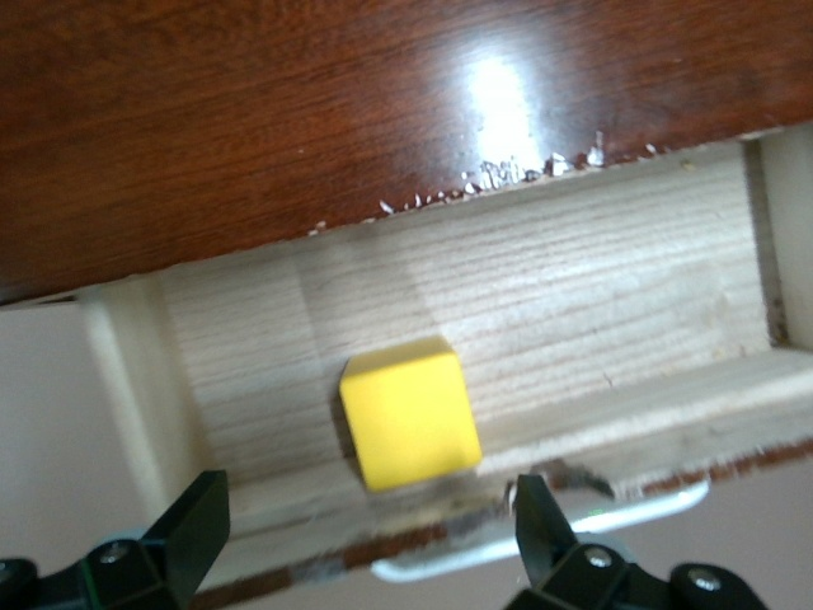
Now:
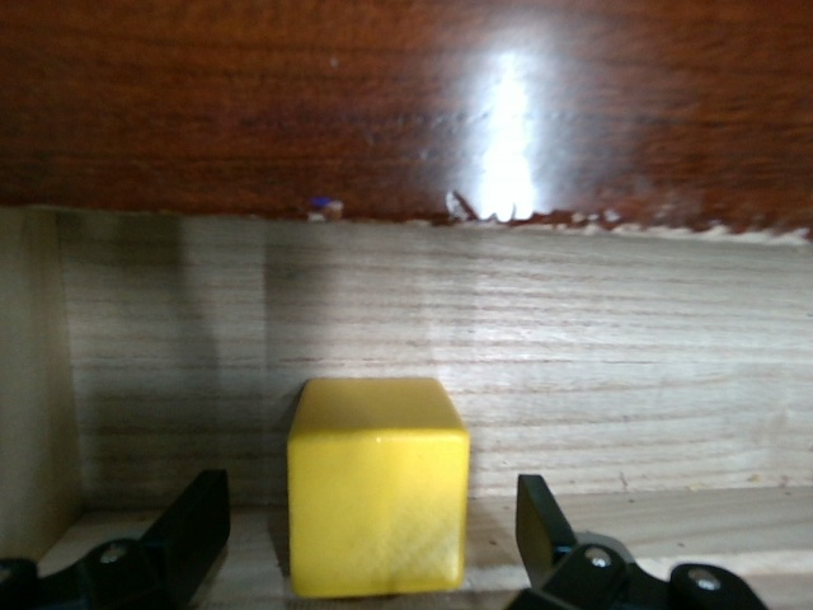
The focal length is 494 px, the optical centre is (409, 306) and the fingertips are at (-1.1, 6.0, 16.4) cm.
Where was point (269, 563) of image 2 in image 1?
[352, 481]
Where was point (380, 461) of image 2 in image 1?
[402, 384]
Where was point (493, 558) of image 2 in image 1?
[509, 446]
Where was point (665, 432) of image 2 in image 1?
[629, 334]
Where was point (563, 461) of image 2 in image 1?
[555, 375]
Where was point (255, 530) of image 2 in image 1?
[339, 469]
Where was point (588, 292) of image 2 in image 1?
[535, 243]
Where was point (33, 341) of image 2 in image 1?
[168, 370]
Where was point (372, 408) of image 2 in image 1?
[393, 357]
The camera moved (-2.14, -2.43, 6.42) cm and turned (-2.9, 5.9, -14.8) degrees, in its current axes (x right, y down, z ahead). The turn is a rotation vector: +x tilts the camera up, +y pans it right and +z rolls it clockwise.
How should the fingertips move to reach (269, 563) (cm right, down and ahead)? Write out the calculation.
Same point in image 1: (352, 481)
Lens distortion: small
Without the rotation = (352, 481) rotated by (2.9, -5.9, 14.8) degrees = (261, 430)
Disparity in y = 430 - 563 = -133 px
Pixels from centre = 430 - 306 = 124 px
Depth = (focal length * move down - pixels from centre * move ahead) / disparity = (494 * (-2.43) - 124 * 6.42) / (-133) = (-1200.42 - 796.08) / (-133) = -1996.5 / (-133) = 15.0 cm
Right of the camera = (x - centre x) * depth / focal length = (269 - 409) * 15.0 / 494 = -4.3 cm
Down from the camera = (y - centre y) * depth / focal length = (563 - 306) * 15.0 / 494 = 7.8 cm
From the fingertips = (right, down, depth) - fingertips = (-4.3, 7.8, 15.0) - (-1.1, 6.0, 16.4) = (-3.2, 1.8, -1.4) cm
Is that point where the fingertips would close? maybe
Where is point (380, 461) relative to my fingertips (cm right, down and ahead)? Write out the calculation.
Same point in image 1: (402, 384)
Lens distortion: small
Without the rotation = (402, 384) rotated by (2.9, -5.9, 14.8) degrees = (335, 348)
Disparity in y = 348 - 461 = -113 px
Pixels from centre = 348 - 306 = 42 px
Depth = (focal length * move down - pixels from centre * move ahead) / disparity = (494 * (-2.43) - 42 * 6.42) / (-113) = (-1200.42 - 269.64) / (-113) = -1470.06 / (-113) = 13.0 cm
Right of the camera = (x - centre x) * depth / focal length = (380 - 409) * 13.0 / 494 = -0.8 cm
Down from the camera = (y - centre y) * depth / focal length = (461 - 306) * 13.0 / 494 = 4.1 cm
From the fingertips = (right, down, depth) - fingertips = (-0.8, 4.1, 13.0) - (-1.1, 6.0, 16.4) = (0.3, -1.9, -3.4) cm
Is that point where the fingertips would close? no
